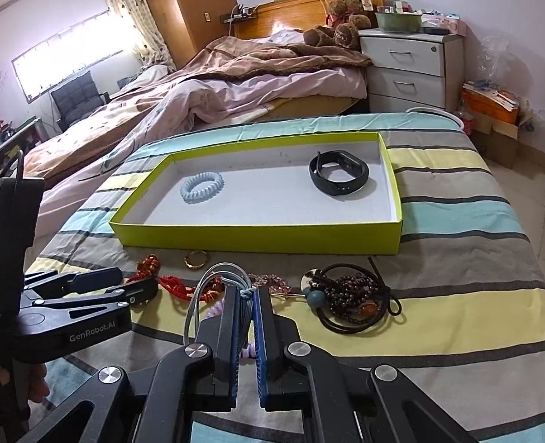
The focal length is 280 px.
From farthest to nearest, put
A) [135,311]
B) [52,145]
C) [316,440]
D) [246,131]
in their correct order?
[52,145], [246,131], [135,311], [316,440]

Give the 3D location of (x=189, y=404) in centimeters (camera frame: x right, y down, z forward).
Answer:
(-2.1, 4.9, 6.0)

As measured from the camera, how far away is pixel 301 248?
218mm

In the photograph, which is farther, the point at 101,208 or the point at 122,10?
the point at 122,10

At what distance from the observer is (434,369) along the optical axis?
0.427ft

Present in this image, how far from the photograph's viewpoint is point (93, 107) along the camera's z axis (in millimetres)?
2037

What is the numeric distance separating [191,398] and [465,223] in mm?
243

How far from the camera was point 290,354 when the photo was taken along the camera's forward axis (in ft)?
0.258

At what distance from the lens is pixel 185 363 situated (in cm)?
7.0

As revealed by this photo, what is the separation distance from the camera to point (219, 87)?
877 mm

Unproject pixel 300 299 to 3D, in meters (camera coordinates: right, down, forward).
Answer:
(0.021, 0.056, 0.193)

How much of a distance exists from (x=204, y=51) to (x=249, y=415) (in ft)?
7.893

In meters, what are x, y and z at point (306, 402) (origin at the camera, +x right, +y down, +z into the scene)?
(0.011, 0.050, 0.066)

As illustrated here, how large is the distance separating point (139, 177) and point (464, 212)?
1.475 ft

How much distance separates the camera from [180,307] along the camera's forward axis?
208mm

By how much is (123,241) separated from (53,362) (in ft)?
0.503

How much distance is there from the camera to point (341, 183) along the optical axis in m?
0.261

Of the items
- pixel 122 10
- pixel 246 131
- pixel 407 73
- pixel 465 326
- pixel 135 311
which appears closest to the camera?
pixel 465 326

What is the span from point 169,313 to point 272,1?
7.369 feet

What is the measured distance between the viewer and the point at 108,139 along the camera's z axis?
0.817 metres

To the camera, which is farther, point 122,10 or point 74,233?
point 122,10

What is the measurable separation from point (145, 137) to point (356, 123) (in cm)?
56.3

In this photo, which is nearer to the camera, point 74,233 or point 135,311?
point 135,311
